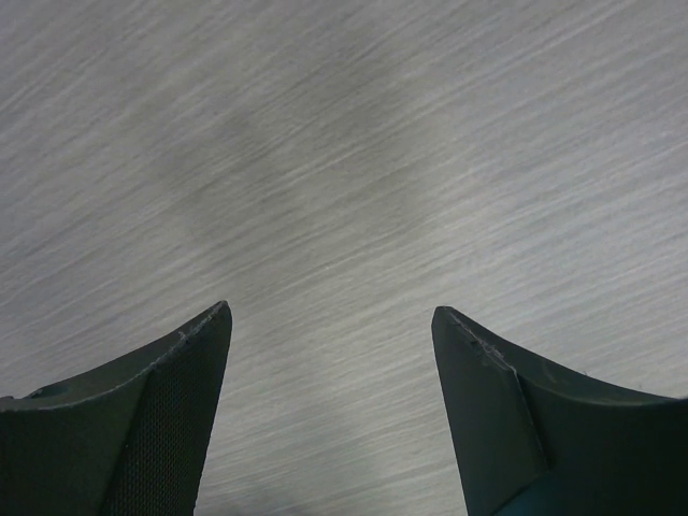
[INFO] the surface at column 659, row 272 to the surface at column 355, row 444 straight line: 10.3 inches
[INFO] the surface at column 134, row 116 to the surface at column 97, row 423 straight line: 11.5 inches
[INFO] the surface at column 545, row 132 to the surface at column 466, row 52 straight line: 2.8 inches
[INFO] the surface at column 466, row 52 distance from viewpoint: 10.3 inches
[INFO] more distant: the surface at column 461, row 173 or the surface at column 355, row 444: the surface at column 355, row 444
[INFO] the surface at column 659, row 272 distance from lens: 11.1 inches
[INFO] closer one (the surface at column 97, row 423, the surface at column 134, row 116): the surface at column 97, row 423
